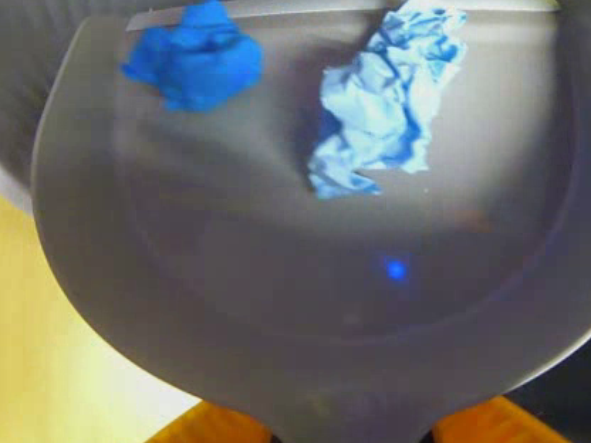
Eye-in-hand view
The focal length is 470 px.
1. distance the surface at 389,63 and the surface at 192,369
Roughly is fine.
About 13 cm.
2. Which is further into the scene, the surface at 220,406 or the surface at 330,290?
The more distant is the surface at 330,290.
3. How do the surface at 389,63 and the surface at 192,369 compare, which is closer to the camera?
The surface at 192,369 sits closer.
4. Please tell me the depth of the surface at 216,315 as seen from the camera. Roughly is fine.
Somewhere near 16 cm.
5. The surface at 330,325: less than 40 cm from camera? Answer yes or no.
Yes
6. Could you work out the distance between the surface at 220,406 and the surface at 330,325? Roughly is fine.
Looks like 6 cm.
7. What depth would a depth sensor at the camera report for the surface at 438,139? Roughly is fine.
Depth: 16 cm.
